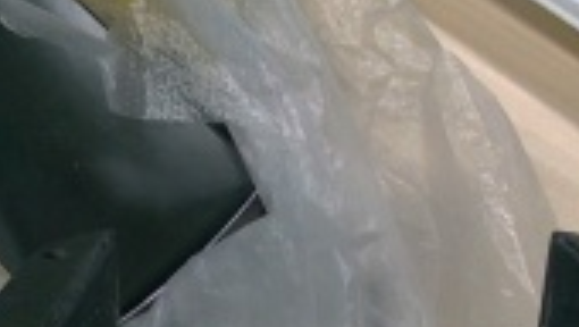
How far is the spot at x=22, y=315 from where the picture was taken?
~7.4 cm
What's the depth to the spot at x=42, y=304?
~7.6 cm
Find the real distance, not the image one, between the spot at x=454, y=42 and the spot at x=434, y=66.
~1.2 cm
